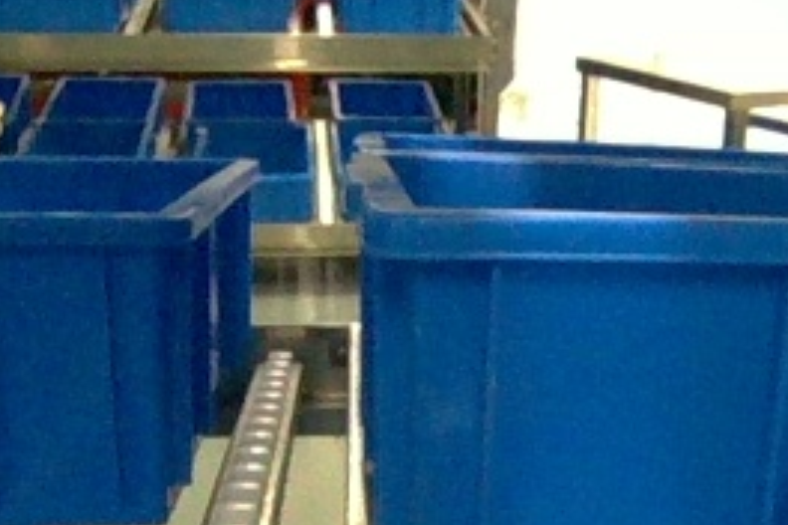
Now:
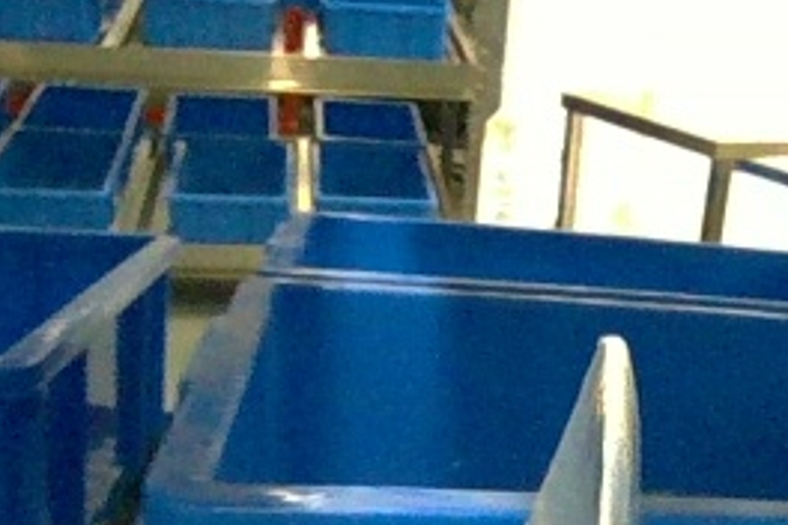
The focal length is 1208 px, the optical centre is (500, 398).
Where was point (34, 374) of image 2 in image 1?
[186, 226]
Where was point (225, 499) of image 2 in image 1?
[427, 213]
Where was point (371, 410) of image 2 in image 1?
hidden
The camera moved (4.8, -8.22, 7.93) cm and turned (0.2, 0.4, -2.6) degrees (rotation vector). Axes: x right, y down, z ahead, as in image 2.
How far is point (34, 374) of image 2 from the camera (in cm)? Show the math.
Same point in image 1: (186, 226)
Lens distortion: small
Corrected for the turn = (186, 226) rotated by (-0.2, -0.4, 2.6) degrees = (185, 216)
Disparity in y = 216 - 374 = -158 px
Pixels from centre = 216 - 398 = -182 px
Depth = (focal length * move down - pixels from centre * move ahead) / disparity = (1208 * (-8.22) - (-182) * 7.93) / (-158) = (-9929.76 - (-1443.26)) / (-158) = -8486.5 / (-158) = 53.7 cm
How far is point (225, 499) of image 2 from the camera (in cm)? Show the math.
Same point in image 1: (427, 213)
Lens distortion: small
Corrected for the turn = (427, 213) rotated by (-0.2, -0.4, 2.6) degrees = (427, 214)
Disparity in y = 214 - 499 = -285 px
Pixels from centre = 214 - 398 = -184 px
Depth = (focal length * move down - pixels from centre * move ahead) / disparity = (1208 * (-8.22) - (-184) * 7.93) / (-285) = (-9929.76 - (-1459.12)) / (-285) = -8470.64 / (-285) = 29.7 cm
